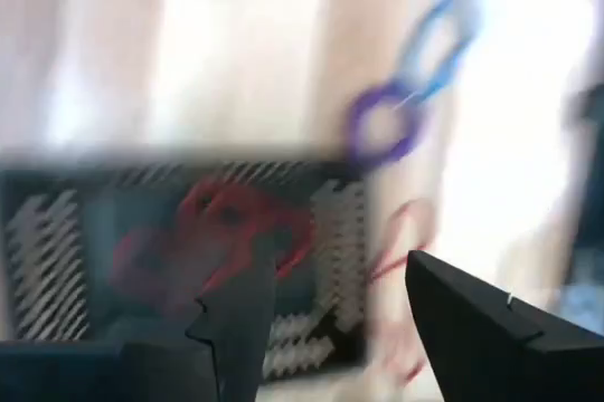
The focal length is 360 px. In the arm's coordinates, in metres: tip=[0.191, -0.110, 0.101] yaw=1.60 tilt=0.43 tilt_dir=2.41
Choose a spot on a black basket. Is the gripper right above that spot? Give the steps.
Black basket: pixel (69, 204)
Where the gripper would land: (272, 228)
Gap right in the picture: about -0.106 m
Gap up in the picture: about 0.016 m
Picture right, in the arm's axes = (cos(yaw), sin(yaw)) = (cos(1.60), sin(1.60)) = (-0.029, 1.000)
Picture up, in the arm's axes = (-sin(yaw), cos(yaw)) = (-1.000, -0.029)
Move = gap right * picture right + gap up * picture up = -0.106 * (-0.029, 1.000) + 0.016 * (-1.000, -0.029) = (-0.013, -0.106) m
New position = tip + move = (0.191, -0.110) + (-0.013, -0.106) = (0.178, -0.216) m
Length of the move = sqrt((-0.013)^2 + (-0.106)^2) = 0.107 m
Lined up (within 0.02 m)? 0.107 >= 0.02, so no
